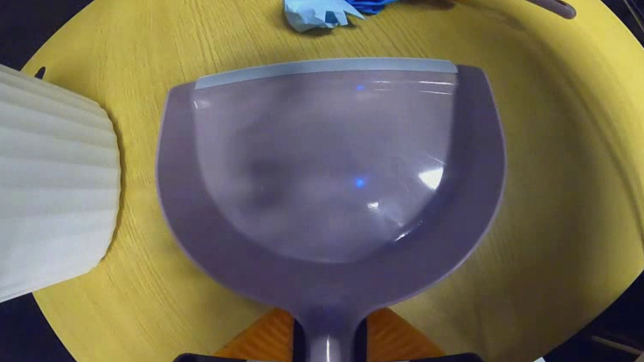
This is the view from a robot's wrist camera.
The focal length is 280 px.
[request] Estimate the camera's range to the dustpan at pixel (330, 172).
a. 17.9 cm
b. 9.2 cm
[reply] a
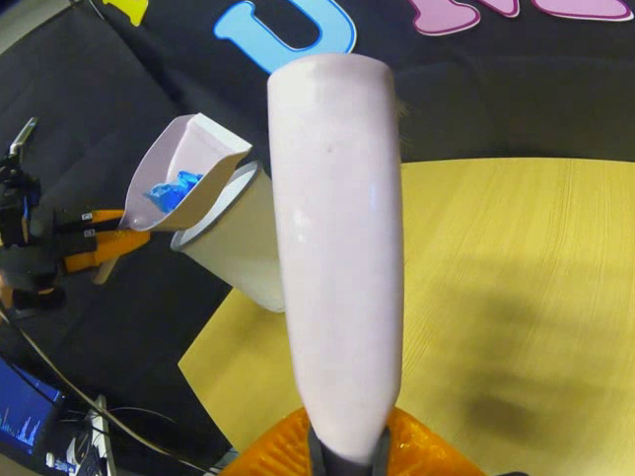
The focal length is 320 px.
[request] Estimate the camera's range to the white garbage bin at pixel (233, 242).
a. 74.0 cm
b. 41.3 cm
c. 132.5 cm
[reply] b
